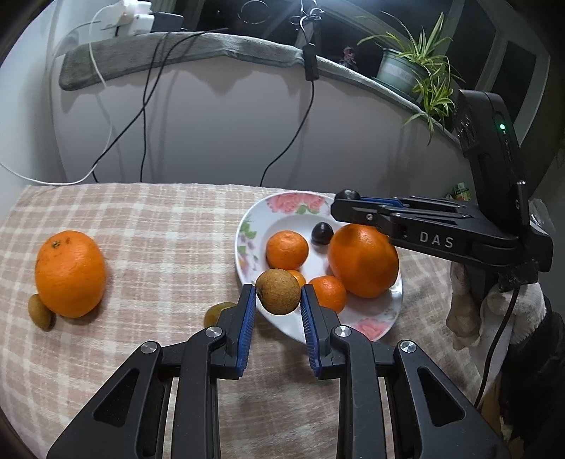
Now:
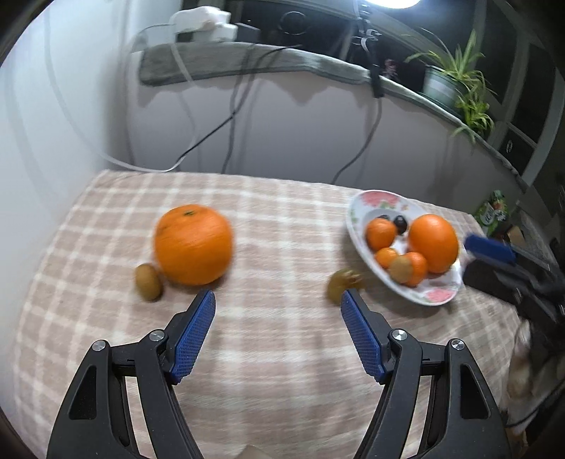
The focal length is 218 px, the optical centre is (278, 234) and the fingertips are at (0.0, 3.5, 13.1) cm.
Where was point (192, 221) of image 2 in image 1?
[57, 254]
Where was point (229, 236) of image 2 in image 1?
[101, 263]
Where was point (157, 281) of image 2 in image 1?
[46, 311]
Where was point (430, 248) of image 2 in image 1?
[356, 268]
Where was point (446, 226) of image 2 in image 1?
[379, 239]
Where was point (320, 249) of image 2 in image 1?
[207, 272]
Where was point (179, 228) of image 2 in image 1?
[46, 262]
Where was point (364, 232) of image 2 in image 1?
[264, 250]
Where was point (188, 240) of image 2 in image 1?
[52, 275]
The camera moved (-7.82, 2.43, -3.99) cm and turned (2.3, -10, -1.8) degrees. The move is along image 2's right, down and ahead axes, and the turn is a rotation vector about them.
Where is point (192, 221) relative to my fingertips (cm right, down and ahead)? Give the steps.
Match in image 1: (57, 254)
Lens distortion: too large to triangulate
Depth by eye ≈ 16.2 cm
Right of the camera ≈ -6.8 cm
Down from the camera ≈ -1.0 cm
From the fingertips = (right, down, depth) - fingertips = (-6.8, -1.0, 16.2) - (0.0, 3.5, 13.1) = (-6.8, -4.5, 3.1) cm
Between the fingers? no
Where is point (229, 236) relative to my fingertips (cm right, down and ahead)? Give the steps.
Match in image 1: (101, 263)
Lens distortion: too large to triangulate
Depth by eye ≈ 17.7 cm
Right of the camera = (x - centre x) × depth / focal length = (229 - 278) × 17.7 / 218 = -4.0 cm
Down from the camera = (y - centre y) × depth / focal length = (236 - 234) × 17.7 / 218 = 0.2 cm
From the fingertips = (right, down, depth) - fingertips = (-4.0, 0.2, 17.7) - (0.0, 3.5, 13.1) = (-4.0, -3.3, 4.6) cm
Between the fingers? no
